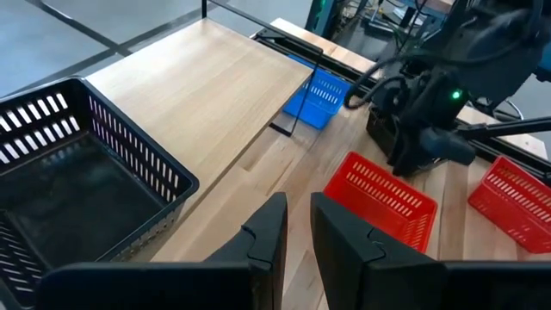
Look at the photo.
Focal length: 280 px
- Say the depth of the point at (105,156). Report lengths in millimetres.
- Roughly 256 mm from the viewpoint.
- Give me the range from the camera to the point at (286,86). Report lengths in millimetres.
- About 372 mm.
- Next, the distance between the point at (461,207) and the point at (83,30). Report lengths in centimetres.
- It's about 252.0 cm.
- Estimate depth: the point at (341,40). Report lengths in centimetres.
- Estimated at 223.9 cm.
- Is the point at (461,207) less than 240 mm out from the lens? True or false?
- False
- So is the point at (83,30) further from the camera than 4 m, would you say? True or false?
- False
